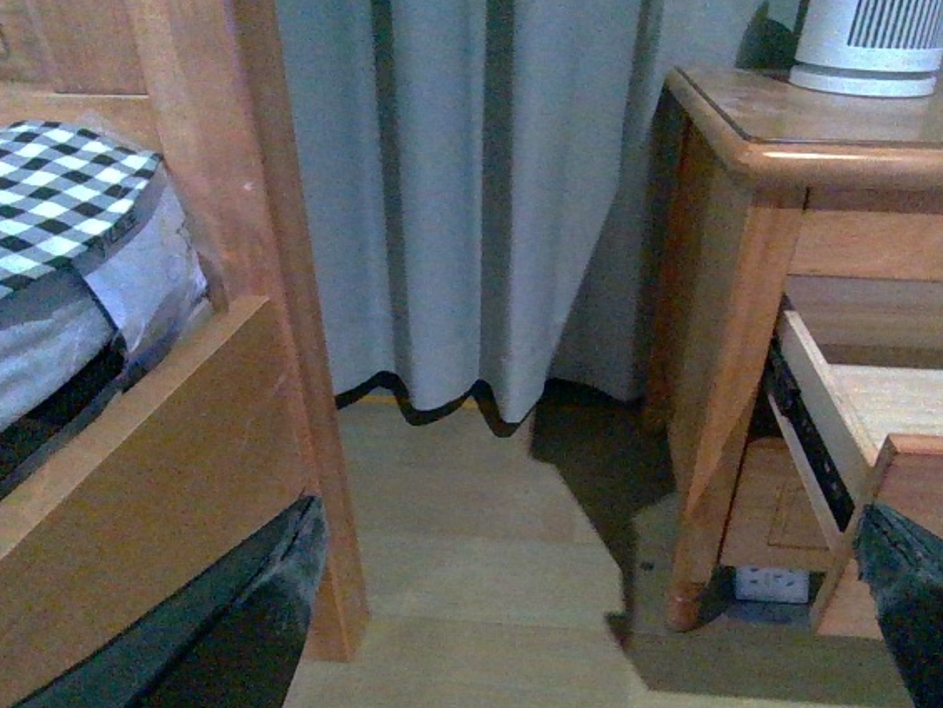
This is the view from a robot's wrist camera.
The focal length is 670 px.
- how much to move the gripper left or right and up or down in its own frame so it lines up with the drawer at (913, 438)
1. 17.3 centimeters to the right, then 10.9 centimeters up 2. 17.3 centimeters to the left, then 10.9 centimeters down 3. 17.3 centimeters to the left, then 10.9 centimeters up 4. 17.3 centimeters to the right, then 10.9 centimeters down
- 4
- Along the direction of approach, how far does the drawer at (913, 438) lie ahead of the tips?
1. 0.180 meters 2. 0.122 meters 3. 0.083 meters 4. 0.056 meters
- 1
